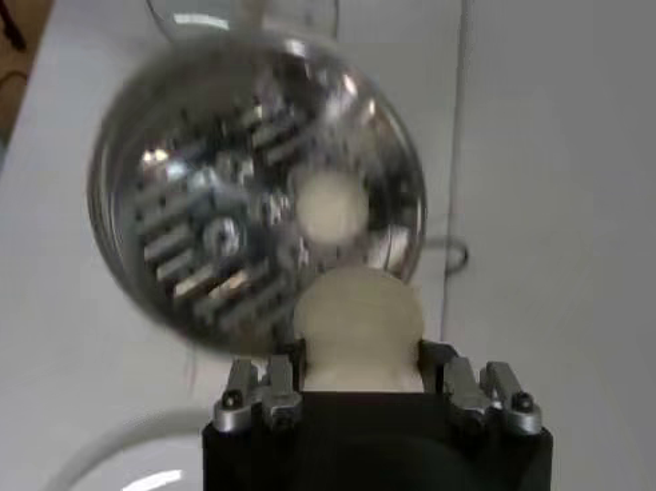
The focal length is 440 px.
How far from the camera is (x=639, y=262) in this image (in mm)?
767

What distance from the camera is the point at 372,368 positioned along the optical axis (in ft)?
0.755

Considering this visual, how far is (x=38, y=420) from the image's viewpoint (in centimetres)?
48.9

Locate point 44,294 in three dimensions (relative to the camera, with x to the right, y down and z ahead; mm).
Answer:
(-328, 56, 514)

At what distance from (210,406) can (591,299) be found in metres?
0.630

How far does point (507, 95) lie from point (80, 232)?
27.20 inches

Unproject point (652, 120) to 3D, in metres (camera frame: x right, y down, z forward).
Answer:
(0.640, -0.246, 0.835)

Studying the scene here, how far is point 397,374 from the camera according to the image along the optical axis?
231 mm

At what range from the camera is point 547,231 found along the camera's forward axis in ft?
2.374

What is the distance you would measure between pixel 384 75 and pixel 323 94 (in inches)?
12.14

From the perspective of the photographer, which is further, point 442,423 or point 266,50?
point 266,50

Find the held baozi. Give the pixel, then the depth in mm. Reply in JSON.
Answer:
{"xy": [357, 324], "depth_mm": 238}

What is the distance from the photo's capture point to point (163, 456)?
19.82 inches

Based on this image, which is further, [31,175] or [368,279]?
[31,175]

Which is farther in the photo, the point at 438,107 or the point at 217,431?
the point at 438,107

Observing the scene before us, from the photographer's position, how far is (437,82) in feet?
2.383

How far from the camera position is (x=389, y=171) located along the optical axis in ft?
1.429

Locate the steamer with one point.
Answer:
[258, 214]
